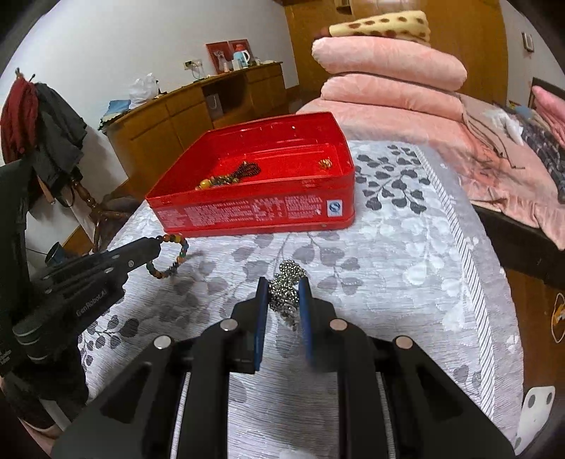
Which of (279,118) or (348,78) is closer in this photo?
(279,118)

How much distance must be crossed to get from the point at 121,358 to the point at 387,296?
10.63 inches

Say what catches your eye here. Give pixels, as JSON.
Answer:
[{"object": "coat stand", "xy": [94, 206]}, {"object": "silver sparkly chain", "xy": [288, 282]}]

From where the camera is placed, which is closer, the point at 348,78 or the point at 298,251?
the point at 298,251

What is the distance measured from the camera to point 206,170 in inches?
14.78

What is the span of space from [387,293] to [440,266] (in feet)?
0.22

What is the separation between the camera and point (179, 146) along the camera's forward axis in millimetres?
1481

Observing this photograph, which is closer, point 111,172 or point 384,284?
point 384,284

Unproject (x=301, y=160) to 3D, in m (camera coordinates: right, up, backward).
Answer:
(0.030, 0.121, -0.355)

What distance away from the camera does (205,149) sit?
0.37 meters

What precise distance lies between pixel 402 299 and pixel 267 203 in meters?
0.15

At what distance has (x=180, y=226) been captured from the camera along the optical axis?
0.25 metres

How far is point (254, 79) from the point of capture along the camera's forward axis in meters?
1.91

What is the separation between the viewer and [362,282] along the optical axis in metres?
0.18

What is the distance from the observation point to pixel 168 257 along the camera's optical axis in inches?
9.67

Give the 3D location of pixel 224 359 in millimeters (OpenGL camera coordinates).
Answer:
(-19, -42, -60)

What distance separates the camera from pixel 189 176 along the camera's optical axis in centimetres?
32.6

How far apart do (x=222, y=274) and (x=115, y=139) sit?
1.75m
